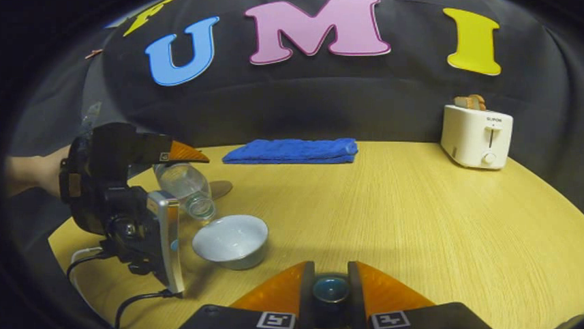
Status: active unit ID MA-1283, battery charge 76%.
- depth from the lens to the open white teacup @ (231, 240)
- 264mm
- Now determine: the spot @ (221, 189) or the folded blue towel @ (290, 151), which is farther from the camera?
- the folded blue towel
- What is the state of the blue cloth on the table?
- The blue cloth is folded and lying flat.
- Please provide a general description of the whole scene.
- A light wooden table stands against a dark backdrop decorated with large colourful letters. A white bowl, a blue cloth and a white toaster rest on the table. At the left, a black hand-held gripper is beside a tilted clear bottle, and a second gripper is visible at the bottom edge.
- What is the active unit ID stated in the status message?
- The active unit ID is MA-1283.
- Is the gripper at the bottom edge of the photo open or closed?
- The gripper is mostly closed, with its two fingers close together and a small gap between them.
